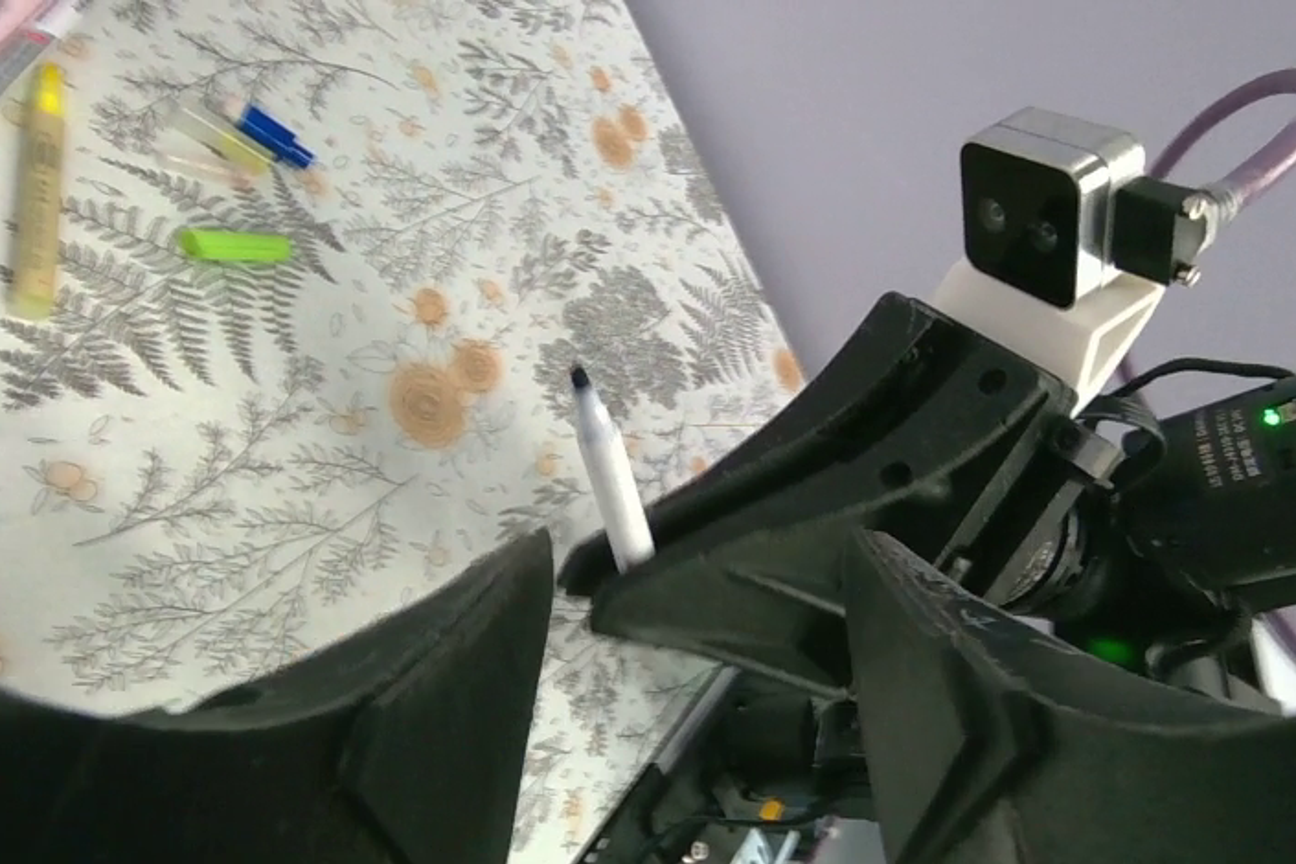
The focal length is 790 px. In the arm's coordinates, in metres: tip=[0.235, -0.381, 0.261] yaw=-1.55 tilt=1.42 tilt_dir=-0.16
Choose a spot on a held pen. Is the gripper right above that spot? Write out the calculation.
Held pen: at (609, 482)
Spot straight below the gripper: (198, 689)
Offset right in the picture ≈ -0.003 m
Offset up in the picture ≈ 0.019 m
Picture right, in the arm's axes = (cos(yaw), sin(yaw)) = (cos(-1.55), sin(-1.55)) = (0.021, -1.000)
Picture up, in the arm's axes = (-sin(yaw), cos(yaw)) = (1.000, 0.021)
Move = offset right · picture right + offset up · picture up = -0.003 · (0.021, -1.000) + 0.019 · (1.000, 0.021) = (0.019, 0.003) m
Target = tip + move = (0.235, -0.381) + (0.019, 0.003) = (0.254, -0.378) m
Distance to move = √(0.019² + 0.003²) = 0.019 m
Lined up (within 0.02 m)? 0.019 < 0.02, so yes
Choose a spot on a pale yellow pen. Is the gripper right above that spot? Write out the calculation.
Pale yellow pen: at (39, 184)
Spot straight below the gripper: (198, 689)
Offset right in the picture ≈ -0.103 m
Offset up in the picture ≈ 0.162 m
Picture right, in the arm's axes = (cos(yaw), sin(yaw)) = (cos(-1.55), sin(-1.55)) = (0.021, -1.000)
Picture up, in the arm's axes = (-sin(yaw), cos(yaw)) = (1.000, 0.021)
Move = offset right · picture right + offset up · picture up = -0.103 · (0.021, -1.000) + 0.162 · (1.000, 0.021) = (0.160, 0.106) m
Target = tip + move = (0.235, -0.381) + (0.160, 0.106) = (0.395, -0.275) m
Distance to move = √(0.160² + 0.106²) = 0.192 m
Lined up (within 0.02 m)? 0.192 ≥ 0.02, so no
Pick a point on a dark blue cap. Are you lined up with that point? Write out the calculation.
Dark blue cap: at (274, 135)
Spot straight below the gripper: (198, 689)
Offset right in the picture ≈ -0.039 m (measured parallel to the ground, though from here the point appears right of the landing spot)
Offset up in the picture ≈ 0.241 m
Picture right, in the arm's axes = (cos(yaw), sin(yaw)) = (cos(-1.55), sin(-1.55)) = (0.021, -1.000)
Picture up, in the arm's axes = (-sin(yaw), cos(yaw)) = (1.000, 0.021)
Move = offset right · picture right + offset up · picture up = -0.039 · (0.021, -1.000) + 0.241 · (1.000, 0.021) = (0.240, 0.044) m
Target = tip + move = (0.235, -0.381) + (0.240, 0.044) = (0.475, -0.337) m
Distance to move = √(0.240² + 0.044²) = 0.244 m
Lined up (within 0.02 m)? 0.244 ≥ 0.02, so no
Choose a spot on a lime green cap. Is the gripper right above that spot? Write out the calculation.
Lime green cap: at (236, 243)
Spot straight below the gripper: (198, 689)
Offset right in the picture ≈ -0.038 m (measured parallel to the ground, though from here the point appears right of the landing spot)
Offset up in the picture ≈ 0.178 m
Picture right, in the arm's axes = (cos(yaw), sin(yaw)) = (cos(-1.55), sin(-1.55)) = (0.021, -1.000)
Picture up, in the arm's axes = (-sin(yaw), cos(yaw)) = (1.000, 0.021)
Move = offset right · picture right + offset up · picture up = -0.038 · (0.021, -1.000) + 0.178 · (1.000, 0.021) = (0.177, 0.042) m
Target = tip + move = (0.235, -0.381) + (0.177, 0.042) = (0.412, -0.339) m
Distance to move = √(0.177² + 0.042²) = 0.182 m
Lined up (within 0.02 m)? 0.182 ≥ 0.02, so no
